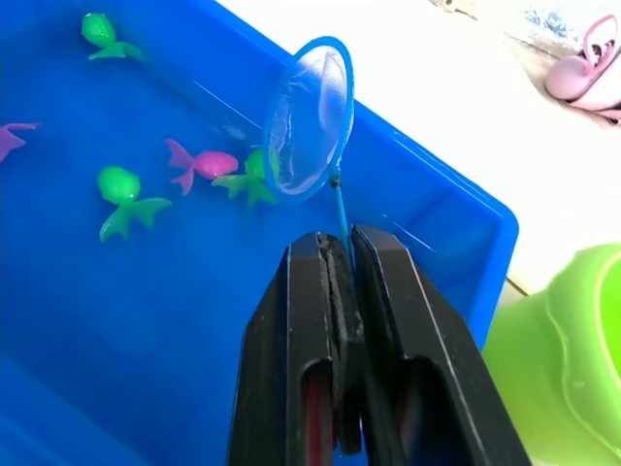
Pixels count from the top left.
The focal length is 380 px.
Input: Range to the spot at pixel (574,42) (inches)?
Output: 15.6 inches
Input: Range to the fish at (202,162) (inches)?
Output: 7.8 inches
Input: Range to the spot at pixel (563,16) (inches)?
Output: 16.0 inches
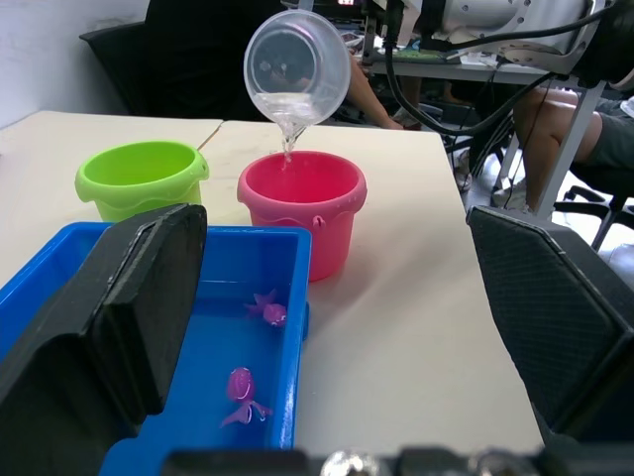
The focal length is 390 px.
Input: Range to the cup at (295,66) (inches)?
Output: 13.2 inches
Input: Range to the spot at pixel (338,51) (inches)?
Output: 12.3 inches
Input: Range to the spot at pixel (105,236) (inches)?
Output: 2.7 inches
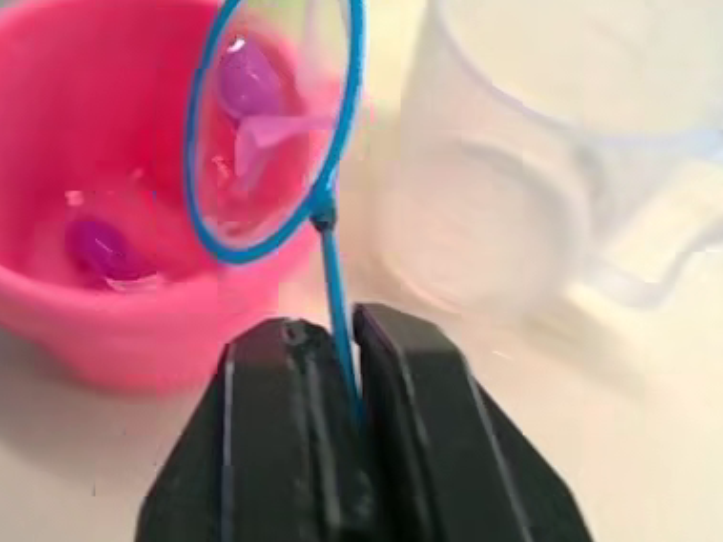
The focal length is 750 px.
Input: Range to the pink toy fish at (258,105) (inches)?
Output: 6.8 inches
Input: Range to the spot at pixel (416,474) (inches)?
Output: 2.5 inches
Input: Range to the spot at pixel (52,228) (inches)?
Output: 9.5 inches
